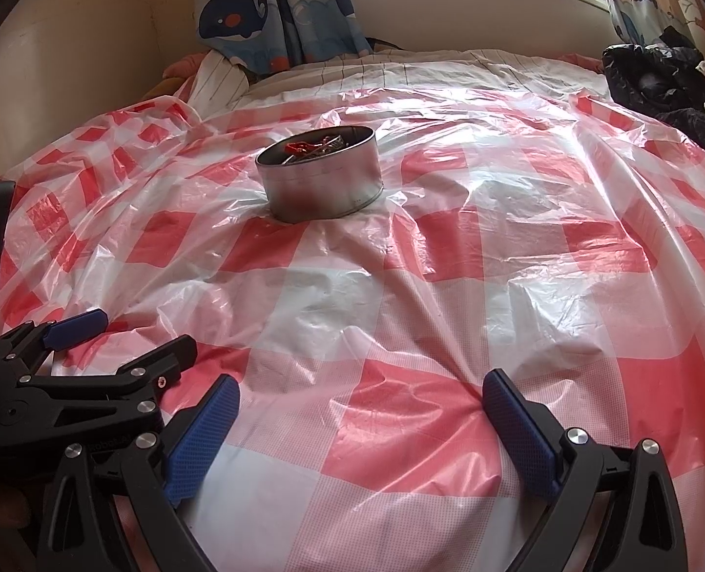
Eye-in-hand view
Could you estimate how far the striped cover located at (408, 71) is from the camera? Around 59.6 centimetres.
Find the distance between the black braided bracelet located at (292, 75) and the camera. No black braided bracelet visible.
